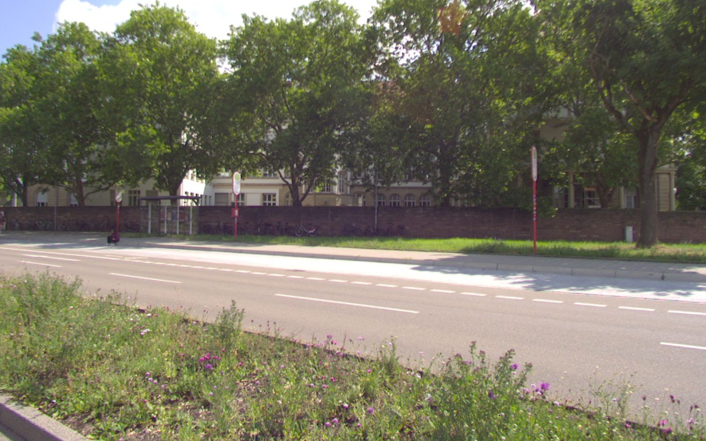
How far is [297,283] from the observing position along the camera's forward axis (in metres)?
12.0

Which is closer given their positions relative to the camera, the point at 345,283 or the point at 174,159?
the point at 345,283

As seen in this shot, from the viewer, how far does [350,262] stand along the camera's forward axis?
58.8 ft

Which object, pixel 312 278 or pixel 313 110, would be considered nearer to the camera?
pixel 312 278

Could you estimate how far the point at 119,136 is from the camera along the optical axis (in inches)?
1299

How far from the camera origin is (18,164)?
42.8 metres

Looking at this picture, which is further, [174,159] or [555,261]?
[174,159]

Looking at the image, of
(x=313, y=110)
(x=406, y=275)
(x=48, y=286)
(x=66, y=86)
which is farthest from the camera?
(x=66, y=86)

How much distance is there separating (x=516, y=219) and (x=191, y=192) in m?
38.1

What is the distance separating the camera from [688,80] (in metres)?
17.7

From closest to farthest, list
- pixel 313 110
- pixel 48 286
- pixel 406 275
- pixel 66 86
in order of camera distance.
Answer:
pixel 48 286 < pixel 406 275 < pixel 313 110 < pixel 66 86

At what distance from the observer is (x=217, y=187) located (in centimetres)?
6980

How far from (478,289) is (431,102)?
63.4 feet

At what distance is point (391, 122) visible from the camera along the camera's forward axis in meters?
32.2

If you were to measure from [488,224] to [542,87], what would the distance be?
11637 mm

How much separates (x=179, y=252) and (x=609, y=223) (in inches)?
1138

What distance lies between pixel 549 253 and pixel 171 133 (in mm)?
32730

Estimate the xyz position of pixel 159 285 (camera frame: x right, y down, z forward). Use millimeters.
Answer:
(-4193, 1363, 10737)

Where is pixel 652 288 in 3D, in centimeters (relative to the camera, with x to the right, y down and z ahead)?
(636, 140, 1136)

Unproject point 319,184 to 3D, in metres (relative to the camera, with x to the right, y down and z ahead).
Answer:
(-2.72, -2.81, 40.00)

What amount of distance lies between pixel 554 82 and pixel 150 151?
31.1m

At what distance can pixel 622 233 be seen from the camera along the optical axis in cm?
3632

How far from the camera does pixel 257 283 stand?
11793 millimetres
